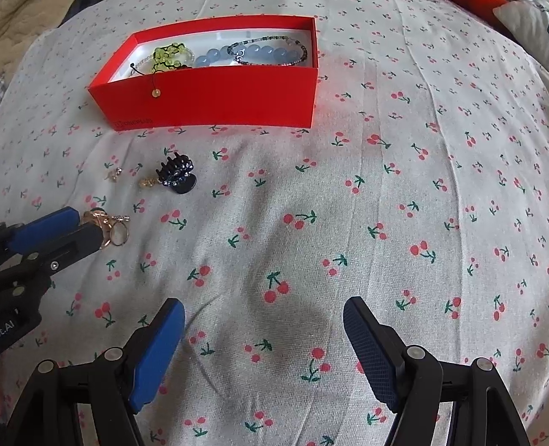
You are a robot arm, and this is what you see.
Looking at the spot at (163,105) and the spot at (139,293), the camera sits closer to the spot at (139,293).
The spot at (68,143) appears at a camera distance of 18.4 centimeters.
The camera sees the spot at (170,255) at a depth of 14.5 centimeters.
In camera coordinates, the spot at (336,15) has a depth of 26.5 centimeters.
Going straight from the spot at (163,105) to the spot at (170,255) covers 11.4 centimeters.
The distance separating the spot at (144,212) and the spot at (68,143) is roughly 13.4 centimeters.
Relative to the camera, the spot at (443,223) sits at a depth of 14.9 centimeters.
Judging by eye, the spot at (144,212) is 15.9 centimeters from the camera.
